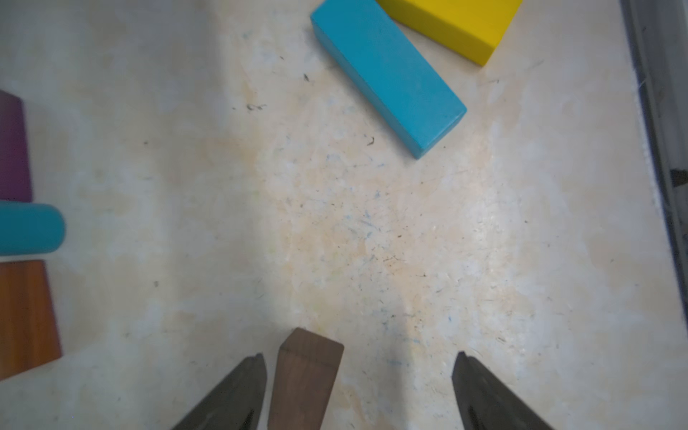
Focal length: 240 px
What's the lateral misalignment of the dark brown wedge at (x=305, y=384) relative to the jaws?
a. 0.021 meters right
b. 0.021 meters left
b. 0.021 meters left

